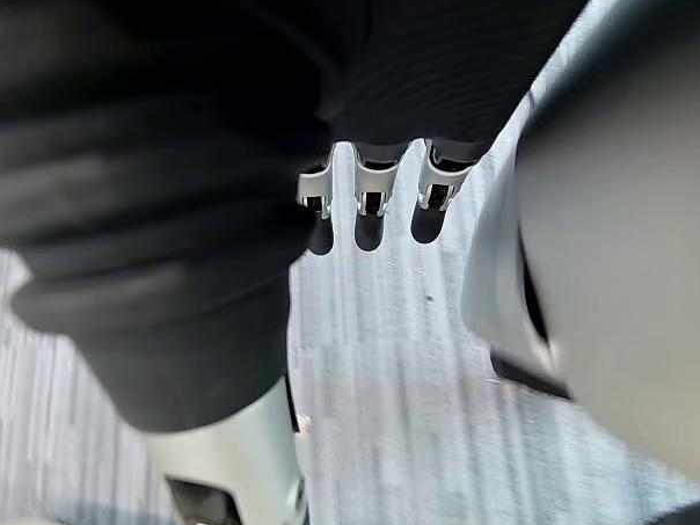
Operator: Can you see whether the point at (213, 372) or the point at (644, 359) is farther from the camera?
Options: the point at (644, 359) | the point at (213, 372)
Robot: the point at (644, 359)
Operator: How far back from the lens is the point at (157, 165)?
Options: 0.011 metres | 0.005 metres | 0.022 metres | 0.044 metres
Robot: 0.044 metres
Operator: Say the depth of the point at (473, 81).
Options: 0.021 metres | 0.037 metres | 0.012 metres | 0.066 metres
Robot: 0.066 metres
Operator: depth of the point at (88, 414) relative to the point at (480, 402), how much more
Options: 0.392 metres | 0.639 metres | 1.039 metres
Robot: 0.392 metres
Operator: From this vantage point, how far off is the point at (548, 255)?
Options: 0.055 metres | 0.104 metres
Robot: 0.104 metres
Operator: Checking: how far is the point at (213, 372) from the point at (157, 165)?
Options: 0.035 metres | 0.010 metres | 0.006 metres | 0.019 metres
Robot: 0.035 metres
